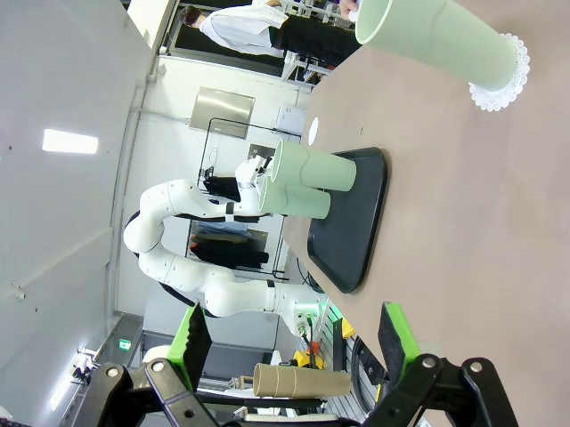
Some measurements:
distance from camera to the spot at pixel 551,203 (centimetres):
20.6
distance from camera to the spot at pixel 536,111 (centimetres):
22.4
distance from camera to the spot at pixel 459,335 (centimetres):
29.0
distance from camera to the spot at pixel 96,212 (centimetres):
333.9
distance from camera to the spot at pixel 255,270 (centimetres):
440.7
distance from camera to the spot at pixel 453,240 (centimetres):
33.1
